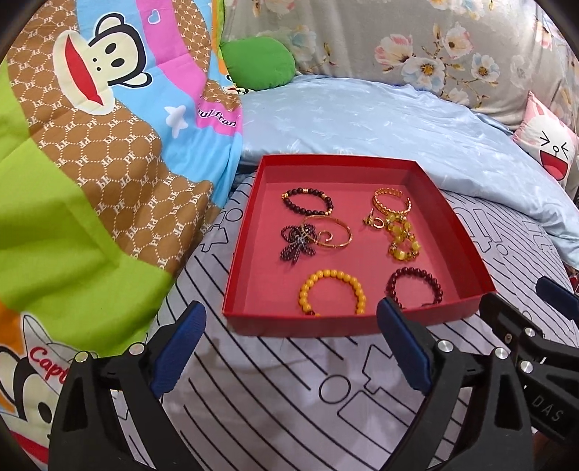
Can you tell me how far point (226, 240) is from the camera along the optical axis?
262mm

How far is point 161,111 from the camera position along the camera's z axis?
26.3 centimetres

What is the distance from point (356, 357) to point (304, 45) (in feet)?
3.65

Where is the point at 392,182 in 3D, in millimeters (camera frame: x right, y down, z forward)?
(166, -85, 331)

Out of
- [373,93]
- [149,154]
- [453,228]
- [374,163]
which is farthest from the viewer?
[373,93]

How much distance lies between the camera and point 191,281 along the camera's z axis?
0.22 meters

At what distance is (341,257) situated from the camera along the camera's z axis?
241 millimetres

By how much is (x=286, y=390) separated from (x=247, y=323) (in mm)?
65

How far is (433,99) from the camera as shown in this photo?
719 millimetres

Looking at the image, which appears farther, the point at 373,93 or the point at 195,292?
the point at 373,93

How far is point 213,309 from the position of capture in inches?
7.89

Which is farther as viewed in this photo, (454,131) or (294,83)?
(294,83)

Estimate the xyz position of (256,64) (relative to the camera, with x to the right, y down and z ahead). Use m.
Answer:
(-0.127, -0.657, 0.685)

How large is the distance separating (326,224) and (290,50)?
3.180 feet

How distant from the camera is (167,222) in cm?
25.4

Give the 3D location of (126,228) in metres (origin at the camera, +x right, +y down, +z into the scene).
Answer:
(-0.195, -0.008, 0.220)

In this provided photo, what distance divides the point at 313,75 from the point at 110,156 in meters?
0.99

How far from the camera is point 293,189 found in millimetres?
319

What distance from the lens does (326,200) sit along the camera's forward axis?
11.97 inches

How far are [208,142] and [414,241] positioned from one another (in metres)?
0.36

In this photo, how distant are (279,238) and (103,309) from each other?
217 mm

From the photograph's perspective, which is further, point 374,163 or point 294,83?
point 294,83

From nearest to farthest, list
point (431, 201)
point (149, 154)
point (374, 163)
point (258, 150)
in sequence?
point (149, 154) < point (431, 201) < point (374, 163) < point (258, 150)
